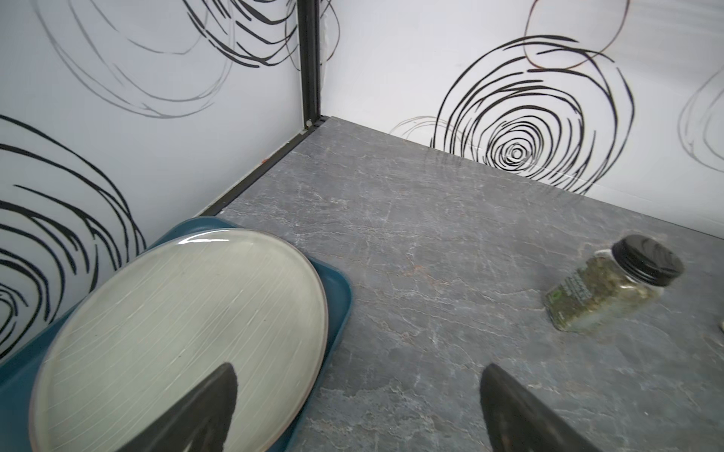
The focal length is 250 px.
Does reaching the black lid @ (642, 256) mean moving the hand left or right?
right
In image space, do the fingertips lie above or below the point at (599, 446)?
above
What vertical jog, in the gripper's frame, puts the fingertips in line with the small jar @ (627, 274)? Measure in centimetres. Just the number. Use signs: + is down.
+3.8
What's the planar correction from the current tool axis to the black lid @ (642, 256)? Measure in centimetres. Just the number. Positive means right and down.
(+22.8, +2.3)
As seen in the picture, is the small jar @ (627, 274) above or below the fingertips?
above
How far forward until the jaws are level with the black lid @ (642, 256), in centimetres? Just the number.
11.0
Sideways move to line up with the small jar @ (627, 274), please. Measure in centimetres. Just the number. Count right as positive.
+22.3
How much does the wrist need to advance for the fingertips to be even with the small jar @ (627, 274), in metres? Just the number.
0.109
